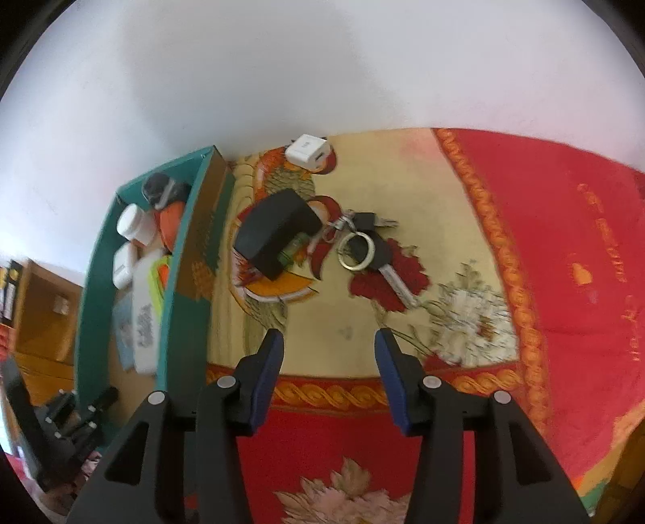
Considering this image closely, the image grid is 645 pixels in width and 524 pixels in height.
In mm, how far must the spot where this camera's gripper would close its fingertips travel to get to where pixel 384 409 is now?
68

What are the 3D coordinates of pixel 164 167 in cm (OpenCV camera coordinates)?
(-17.7, -11.3, 21.2)

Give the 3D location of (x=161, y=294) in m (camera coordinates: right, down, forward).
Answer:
(-0.143, 0.021, 0.180)

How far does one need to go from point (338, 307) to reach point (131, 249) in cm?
25.5

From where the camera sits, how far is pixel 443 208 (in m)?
0.184

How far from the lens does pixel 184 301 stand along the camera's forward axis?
0.159m

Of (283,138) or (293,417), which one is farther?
(283,138)

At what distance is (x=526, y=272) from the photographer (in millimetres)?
149

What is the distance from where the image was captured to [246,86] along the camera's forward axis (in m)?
0.177

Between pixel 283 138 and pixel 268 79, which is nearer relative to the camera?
pixel 268 79

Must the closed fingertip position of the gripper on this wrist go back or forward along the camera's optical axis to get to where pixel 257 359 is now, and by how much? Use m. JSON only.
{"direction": "back", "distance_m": 0.039}

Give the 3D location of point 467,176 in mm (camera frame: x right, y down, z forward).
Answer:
(130, -87, 190)

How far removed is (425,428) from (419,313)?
105 millimetres

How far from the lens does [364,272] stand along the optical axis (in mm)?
179

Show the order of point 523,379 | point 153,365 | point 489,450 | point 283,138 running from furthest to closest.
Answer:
point 283,138, point 153,365, point 523,379, point 489,450

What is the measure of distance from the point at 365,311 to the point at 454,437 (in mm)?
121

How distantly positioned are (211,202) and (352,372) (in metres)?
0.182

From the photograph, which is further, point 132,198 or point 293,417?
point 132,198

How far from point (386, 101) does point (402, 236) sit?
13.9cm

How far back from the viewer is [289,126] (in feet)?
0.739

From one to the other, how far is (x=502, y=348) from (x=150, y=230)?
362 mm

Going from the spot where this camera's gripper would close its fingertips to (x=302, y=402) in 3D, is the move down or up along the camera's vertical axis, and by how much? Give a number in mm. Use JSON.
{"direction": "down", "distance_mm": 55}

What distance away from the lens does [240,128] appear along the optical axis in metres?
0.222

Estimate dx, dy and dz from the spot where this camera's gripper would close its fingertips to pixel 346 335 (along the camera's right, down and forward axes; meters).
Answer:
(0.012, 0.008, 0.036)

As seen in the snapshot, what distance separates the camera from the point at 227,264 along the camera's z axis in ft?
0.677

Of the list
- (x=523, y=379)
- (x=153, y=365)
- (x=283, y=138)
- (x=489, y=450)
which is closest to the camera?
(x=489, y=450)

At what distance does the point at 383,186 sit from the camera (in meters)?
0.204
